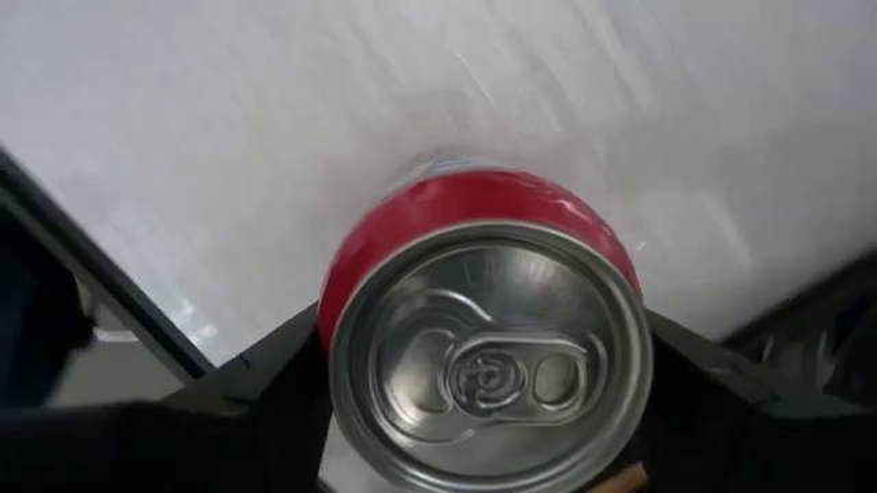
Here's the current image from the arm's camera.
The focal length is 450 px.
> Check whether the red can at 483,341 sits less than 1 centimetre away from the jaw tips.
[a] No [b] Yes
a
